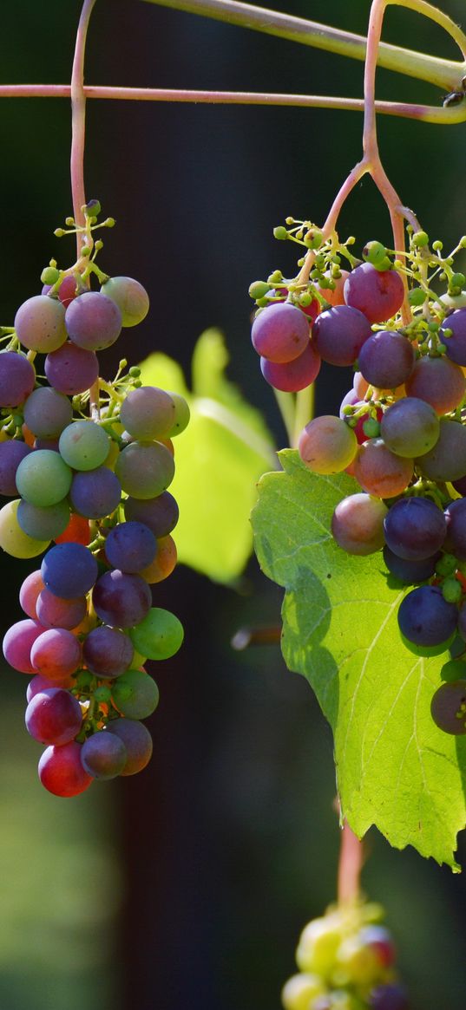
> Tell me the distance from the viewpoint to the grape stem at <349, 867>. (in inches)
21.0
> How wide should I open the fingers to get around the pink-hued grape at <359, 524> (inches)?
0.5
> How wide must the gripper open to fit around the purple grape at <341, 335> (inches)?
0.5
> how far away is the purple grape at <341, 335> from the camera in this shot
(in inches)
14.3
